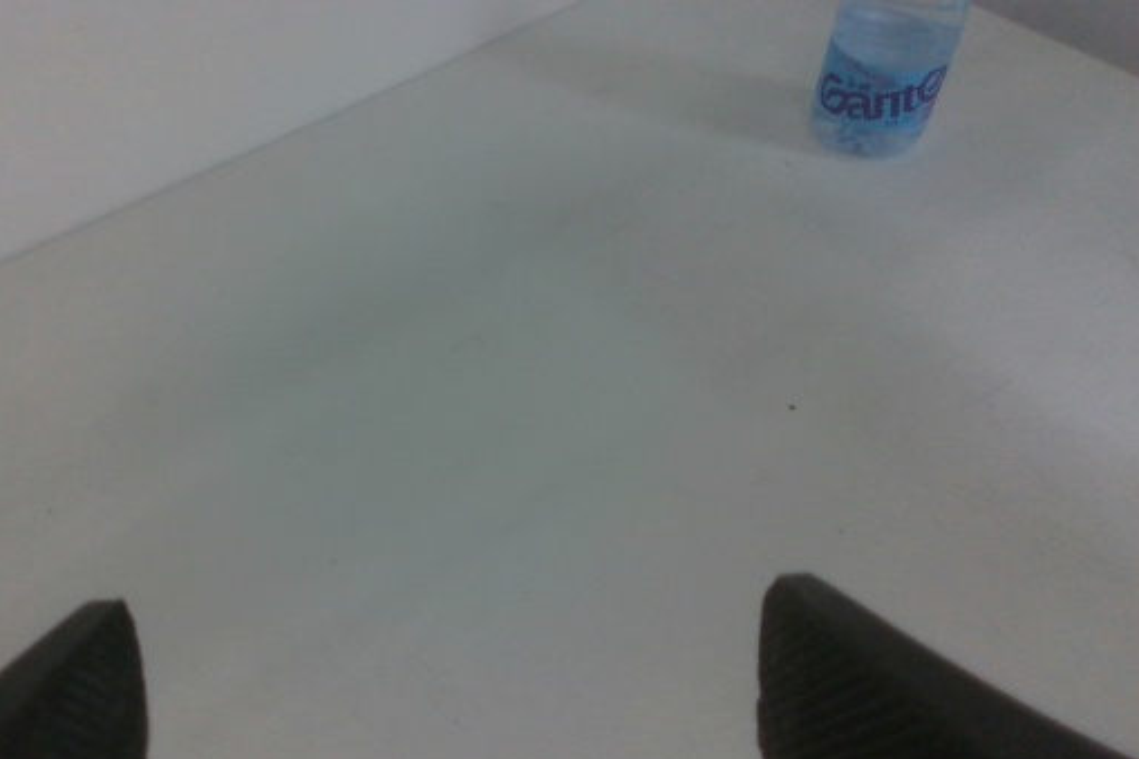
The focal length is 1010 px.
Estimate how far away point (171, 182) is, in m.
0.587
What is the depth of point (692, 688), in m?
0.379
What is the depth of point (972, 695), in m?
0.088
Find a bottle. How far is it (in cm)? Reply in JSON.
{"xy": [882, 70], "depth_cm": 51.4}
